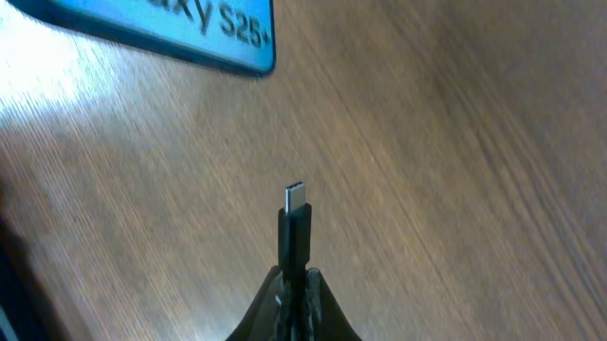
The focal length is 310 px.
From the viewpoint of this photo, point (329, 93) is 22.3 centimeters away.
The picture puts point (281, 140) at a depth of 22.0 centimeters.
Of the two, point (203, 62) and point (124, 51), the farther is point (124, 51).
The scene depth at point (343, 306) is 21.3 centimeters.
